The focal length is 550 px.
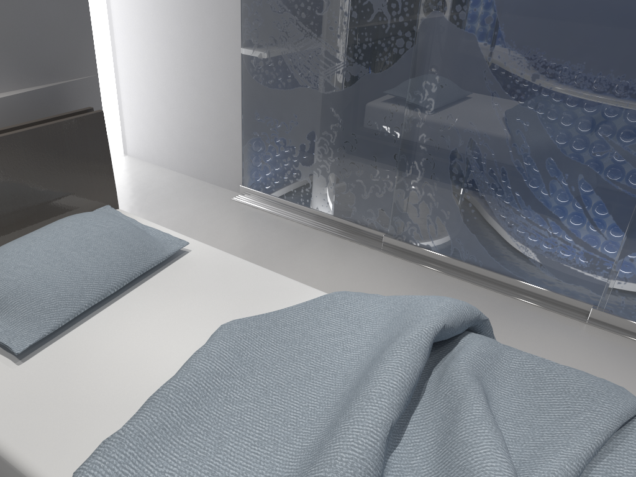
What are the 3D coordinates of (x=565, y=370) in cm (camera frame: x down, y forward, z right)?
(36, 148, 67)

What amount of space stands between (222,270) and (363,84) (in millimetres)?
1313

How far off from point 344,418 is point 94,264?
38.2 inches

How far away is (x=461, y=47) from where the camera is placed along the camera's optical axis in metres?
2.40

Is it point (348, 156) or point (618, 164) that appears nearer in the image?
point (618, 164)

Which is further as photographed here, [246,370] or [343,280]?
[343,280]

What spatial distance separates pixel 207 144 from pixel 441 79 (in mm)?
1623

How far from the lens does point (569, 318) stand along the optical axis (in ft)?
8.35

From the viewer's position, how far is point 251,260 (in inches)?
111

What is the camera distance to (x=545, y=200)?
8.07 feet

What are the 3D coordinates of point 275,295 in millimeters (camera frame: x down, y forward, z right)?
(191, 1830, -141)

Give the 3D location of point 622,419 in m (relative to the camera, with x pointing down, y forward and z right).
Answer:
(0.43, 1.32, 0.73)

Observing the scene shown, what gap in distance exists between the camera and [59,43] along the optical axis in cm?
217

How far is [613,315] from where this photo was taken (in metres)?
2.47

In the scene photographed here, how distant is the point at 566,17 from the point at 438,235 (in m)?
1.13

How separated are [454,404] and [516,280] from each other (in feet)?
4.95

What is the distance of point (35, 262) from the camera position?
5.41ft

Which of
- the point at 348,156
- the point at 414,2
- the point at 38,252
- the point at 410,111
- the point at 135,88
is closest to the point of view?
the point at 38,252

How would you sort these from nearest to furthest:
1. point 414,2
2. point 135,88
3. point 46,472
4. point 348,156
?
point 46,472 < point 414,2 < point 348,156 < point 135,88

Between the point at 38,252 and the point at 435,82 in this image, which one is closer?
the point at 38,252

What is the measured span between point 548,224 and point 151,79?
256cm

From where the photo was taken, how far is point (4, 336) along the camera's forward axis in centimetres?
150

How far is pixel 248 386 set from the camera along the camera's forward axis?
142cm
